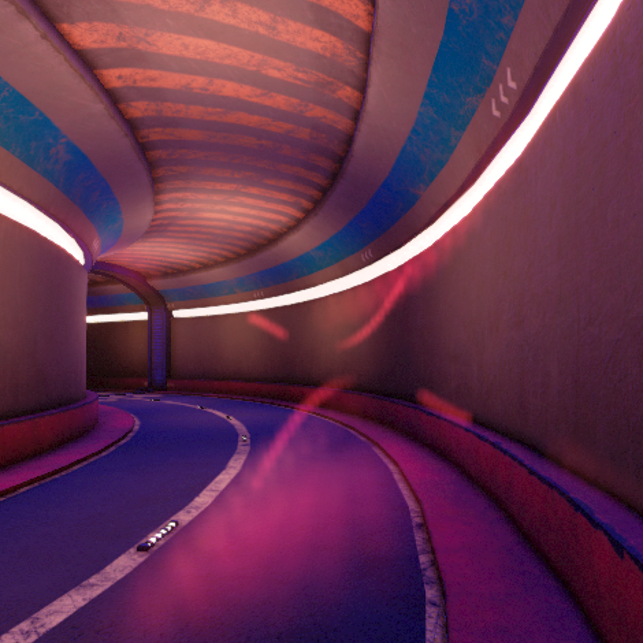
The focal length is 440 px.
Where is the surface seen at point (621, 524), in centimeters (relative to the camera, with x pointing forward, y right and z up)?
(447, 332, -225)

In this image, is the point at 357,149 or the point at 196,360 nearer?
the point at 357,149

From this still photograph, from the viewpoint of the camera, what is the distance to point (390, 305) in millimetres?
21839

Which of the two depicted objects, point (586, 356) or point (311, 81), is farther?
point (311, 81)

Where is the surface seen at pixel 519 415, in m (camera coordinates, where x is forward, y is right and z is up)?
(9.37, 4.42, -2.12)

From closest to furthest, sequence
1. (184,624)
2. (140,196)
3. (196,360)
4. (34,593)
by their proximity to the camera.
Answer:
(184,624)
(34,593)
(140,196)
(196,360)

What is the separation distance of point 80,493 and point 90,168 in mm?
12033

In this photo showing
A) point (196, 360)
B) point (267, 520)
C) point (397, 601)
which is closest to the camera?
point (397, 601)

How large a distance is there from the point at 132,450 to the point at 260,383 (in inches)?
847

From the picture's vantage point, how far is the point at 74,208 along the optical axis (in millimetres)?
18125

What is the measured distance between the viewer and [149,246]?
35.2m

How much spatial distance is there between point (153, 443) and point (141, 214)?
492 inches

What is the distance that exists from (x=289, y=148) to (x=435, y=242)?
7.36 metres

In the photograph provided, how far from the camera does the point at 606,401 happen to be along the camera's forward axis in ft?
18.8

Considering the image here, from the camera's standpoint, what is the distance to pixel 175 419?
2427 centimetres

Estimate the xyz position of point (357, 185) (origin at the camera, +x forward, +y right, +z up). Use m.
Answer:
(19.29, 1.61, 5.70)

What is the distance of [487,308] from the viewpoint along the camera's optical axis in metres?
11.7

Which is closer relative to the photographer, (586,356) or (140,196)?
(586,356)

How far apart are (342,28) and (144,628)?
13.5 m

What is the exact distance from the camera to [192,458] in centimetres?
1428

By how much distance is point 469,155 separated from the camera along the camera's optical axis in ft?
39.9

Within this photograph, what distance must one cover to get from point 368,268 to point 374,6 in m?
15.2

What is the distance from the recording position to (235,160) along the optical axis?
20370 millimetres
